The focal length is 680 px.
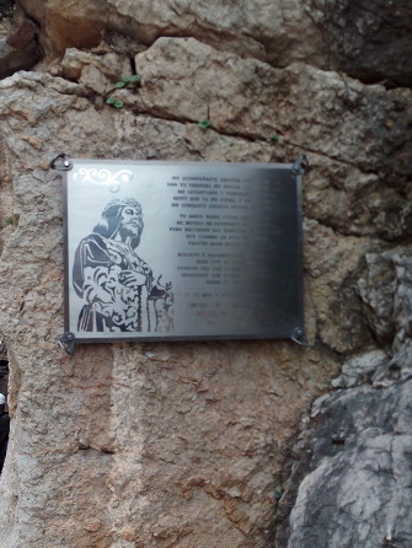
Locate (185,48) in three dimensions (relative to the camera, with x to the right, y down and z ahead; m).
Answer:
(-0.10, -1.08, 3.29)

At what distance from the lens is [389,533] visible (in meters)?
2.52

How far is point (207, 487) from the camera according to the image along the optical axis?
3.05 m

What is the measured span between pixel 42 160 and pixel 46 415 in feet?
3.82

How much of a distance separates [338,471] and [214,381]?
69 centimetres

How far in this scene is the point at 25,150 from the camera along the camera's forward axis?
10.3 ft

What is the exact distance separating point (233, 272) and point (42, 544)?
57.3 inches

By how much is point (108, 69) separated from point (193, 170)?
66 cm

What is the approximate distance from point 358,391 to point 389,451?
393 mm

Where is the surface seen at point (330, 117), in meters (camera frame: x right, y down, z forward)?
(0.61, -0.76, 3.34)

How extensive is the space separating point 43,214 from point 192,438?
1.23 m

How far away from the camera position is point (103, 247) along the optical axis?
120 inches

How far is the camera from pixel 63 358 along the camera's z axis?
3.01m

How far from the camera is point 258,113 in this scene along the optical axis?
10.9 ft

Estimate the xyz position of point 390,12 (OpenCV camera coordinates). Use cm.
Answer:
(93, -131, 346)

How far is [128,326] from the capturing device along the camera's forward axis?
302cm

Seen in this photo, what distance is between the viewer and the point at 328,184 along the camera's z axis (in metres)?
3.33

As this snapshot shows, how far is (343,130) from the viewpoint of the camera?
3351 millimetres
